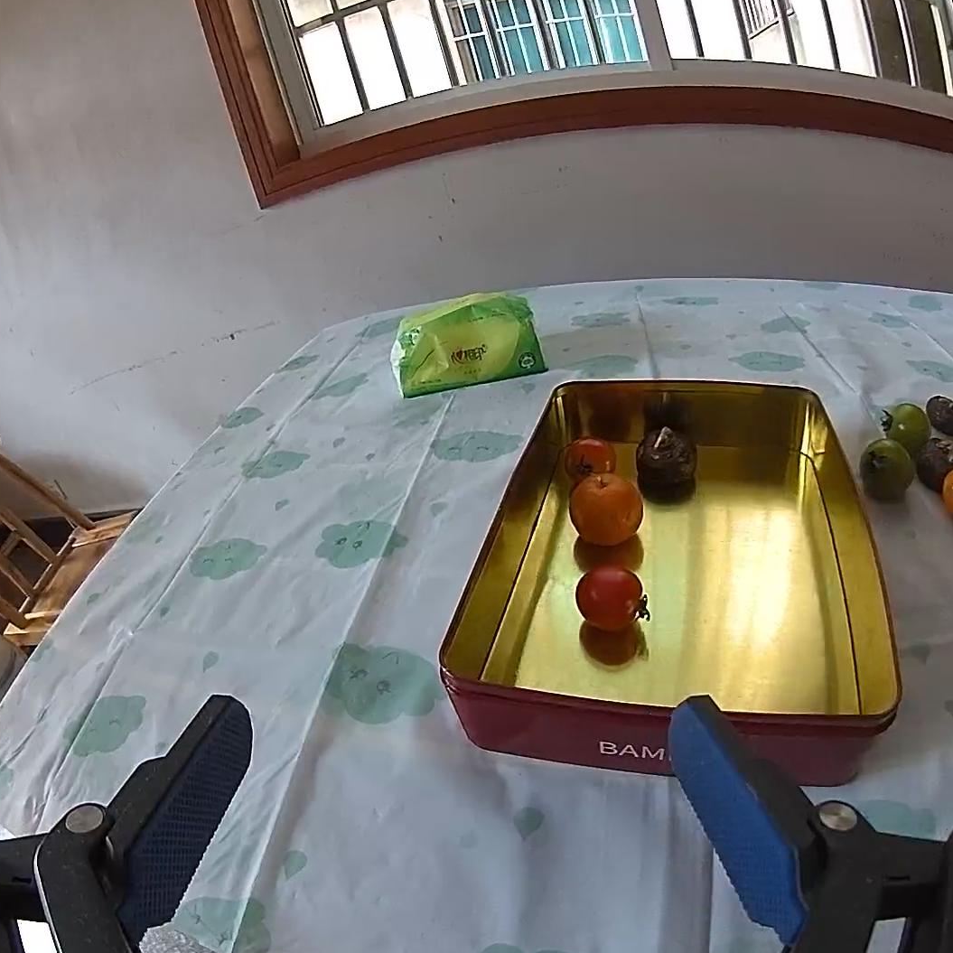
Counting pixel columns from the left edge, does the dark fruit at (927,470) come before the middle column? no
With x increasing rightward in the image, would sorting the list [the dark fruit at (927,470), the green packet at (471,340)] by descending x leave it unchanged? yes
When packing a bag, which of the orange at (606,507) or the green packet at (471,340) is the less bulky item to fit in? the orange
